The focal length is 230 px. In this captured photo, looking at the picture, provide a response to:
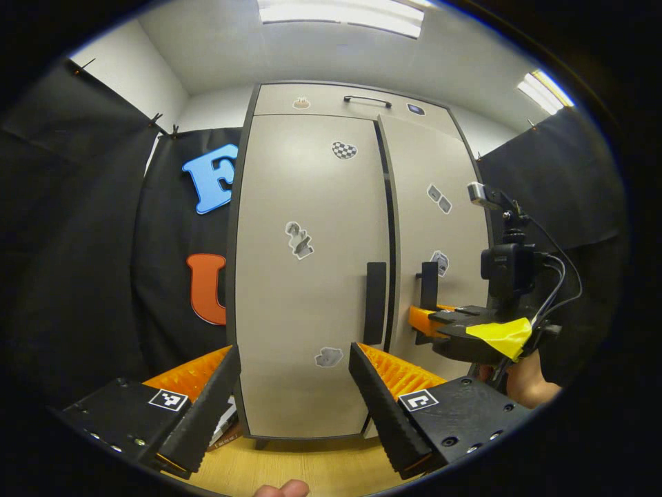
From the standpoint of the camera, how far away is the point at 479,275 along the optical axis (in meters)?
0.354

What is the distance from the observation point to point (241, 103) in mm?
1068

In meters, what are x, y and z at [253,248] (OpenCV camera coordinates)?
(-0.113, -0.001, 0.307)

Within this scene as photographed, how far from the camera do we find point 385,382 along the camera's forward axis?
0.092m

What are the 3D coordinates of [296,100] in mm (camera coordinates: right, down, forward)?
(-57, -350, 358)

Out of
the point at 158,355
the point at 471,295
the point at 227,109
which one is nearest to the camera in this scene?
the point at 471,295

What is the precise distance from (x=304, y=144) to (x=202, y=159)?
640 mm

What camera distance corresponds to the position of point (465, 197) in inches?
14.61

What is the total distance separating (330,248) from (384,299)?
0.379 feet

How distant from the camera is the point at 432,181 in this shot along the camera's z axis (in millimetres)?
356

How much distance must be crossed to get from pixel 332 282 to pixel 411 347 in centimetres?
17.6

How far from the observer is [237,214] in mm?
304

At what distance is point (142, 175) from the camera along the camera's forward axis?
588 mm

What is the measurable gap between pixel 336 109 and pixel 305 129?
0.099 m

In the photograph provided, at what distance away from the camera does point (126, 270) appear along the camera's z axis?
0.514m

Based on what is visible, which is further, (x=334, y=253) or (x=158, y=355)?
(x=158, y=355)

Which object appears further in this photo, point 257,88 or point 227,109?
point 227,109
